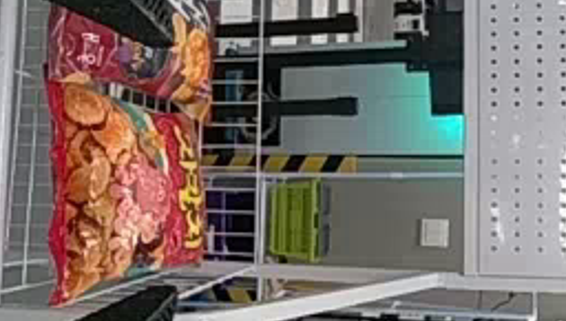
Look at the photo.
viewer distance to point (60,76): 40 centimetres
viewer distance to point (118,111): 45 centimetres
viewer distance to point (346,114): 181 centimetres
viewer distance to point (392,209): 219 centimetres
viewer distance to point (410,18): 918 centimetres
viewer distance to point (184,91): 54 centimetres
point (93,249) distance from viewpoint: 39 centimetres
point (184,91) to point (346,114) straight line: 132 centimetres
